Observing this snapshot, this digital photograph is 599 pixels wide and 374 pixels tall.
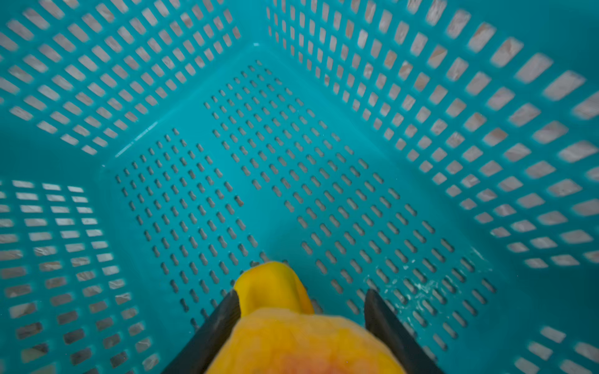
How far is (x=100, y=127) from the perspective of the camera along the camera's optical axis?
0.566ft

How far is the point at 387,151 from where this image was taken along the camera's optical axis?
155mm

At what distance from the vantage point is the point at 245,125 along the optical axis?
0.18m

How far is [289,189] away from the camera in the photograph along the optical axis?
16.3 centimetres

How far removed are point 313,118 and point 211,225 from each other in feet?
0.38

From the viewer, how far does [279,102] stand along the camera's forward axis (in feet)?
0.61

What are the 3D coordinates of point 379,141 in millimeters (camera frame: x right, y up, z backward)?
(58, 29, -156)

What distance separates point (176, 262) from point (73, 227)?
0.07m

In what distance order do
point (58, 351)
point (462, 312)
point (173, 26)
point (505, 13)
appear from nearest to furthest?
1. point (505, 13)
2. point (58, 351)
3. point (462, 312)
4. point (173, 26)

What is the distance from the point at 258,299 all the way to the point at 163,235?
105 mm

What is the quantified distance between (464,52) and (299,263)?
0.14 m

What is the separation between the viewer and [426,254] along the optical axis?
0.14 m

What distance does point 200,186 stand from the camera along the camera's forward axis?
17.6cm

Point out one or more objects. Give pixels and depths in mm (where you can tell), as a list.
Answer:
- orange-yellow fruit [301,343]
- yellow fruit [273,285]: 113 mm

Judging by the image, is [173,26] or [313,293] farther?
[173,26]

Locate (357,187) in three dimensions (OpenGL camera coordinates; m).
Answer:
(0.042, -0.004, -0.158)

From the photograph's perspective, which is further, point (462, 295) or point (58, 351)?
point (462, 295)

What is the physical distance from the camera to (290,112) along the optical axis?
0.18 metres
